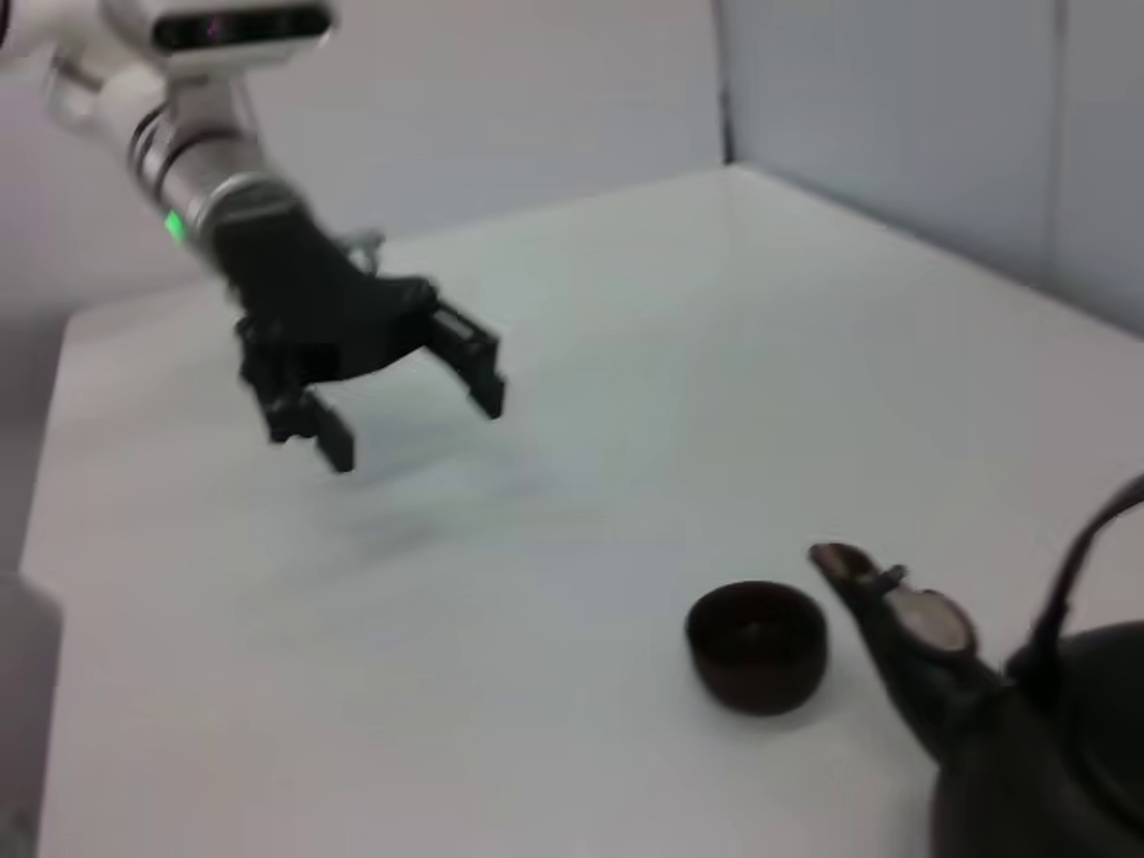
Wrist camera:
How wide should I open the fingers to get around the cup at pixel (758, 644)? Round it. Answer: It's about 5 cm across.
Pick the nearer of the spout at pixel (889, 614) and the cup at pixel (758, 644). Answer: Should be the spout.
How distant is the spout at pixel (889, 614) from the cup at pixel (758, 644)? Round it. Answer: About 13 cm apart.
